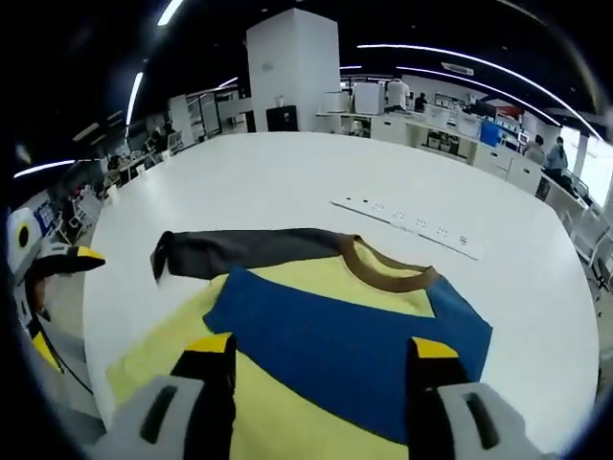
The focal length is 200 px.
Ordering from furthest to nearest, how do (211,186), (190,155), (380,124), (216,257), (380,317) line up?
1. (380,124)
2. (190,155)
3. (211,186)
4. (216,257)
5. (380,317)

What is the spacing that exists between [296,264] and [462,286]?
0.227 meters

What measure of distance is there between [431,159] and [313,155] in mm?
437

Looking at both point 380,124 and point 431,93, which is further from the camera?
point 431,93

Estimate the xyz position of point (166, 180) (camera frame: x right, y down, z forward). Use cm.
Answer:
(-65.6, -28.0, 67.0)

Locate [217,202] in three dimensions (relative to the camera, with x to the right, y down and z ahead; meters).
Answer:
(-0.231, -0.099, 0.427)

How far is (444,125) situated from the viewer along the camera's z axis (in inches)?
57.05

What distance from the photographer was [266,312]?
205mm

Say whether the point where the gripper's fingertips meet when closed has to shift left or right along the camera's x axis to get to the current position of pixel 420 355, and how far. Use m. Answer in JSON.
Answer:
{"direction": "right", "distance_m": 0.041}

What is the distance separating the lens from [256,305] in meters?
0.213

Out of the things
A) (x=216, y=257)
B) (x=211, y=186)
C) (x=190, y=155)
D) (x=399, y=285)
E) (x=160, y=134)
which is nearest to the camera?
(x=399, y=285)

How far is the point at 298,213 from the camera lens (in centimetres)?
36.3

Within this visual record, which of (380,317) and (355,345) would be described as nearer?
(355,345)

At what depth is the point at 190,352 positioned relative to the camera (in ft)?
0.251

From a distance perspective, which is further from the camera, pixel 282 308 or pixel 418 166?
pixel 418 166

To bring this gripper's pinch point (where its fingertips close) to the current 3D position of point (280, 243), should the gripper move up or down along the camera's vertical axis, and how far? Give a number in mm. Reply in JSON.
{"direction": "up", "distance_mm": 57}

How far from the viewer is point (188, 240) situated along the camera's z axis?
310 millimetres

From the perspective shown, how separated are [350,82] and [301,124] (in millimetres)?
3928

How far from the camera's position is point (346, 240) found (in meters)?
0.280

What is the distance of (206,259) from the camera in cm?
27.9

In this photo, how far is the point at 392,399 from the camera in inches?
5.07

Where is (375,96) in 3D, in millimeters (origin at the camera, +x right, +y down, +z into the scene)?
(641, -1602, 1677)

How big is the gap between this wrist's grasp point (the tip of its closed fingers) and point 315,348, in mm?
65

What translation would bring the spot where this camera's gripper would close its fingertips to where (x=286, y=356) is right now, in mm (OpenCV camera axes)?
(-39, 50, 42)

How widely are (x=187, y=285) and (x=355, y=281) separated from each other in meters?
0.234

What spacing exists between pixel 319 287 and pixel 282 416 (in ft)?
0.484

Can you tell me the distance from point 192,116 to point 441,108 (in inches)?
256.37
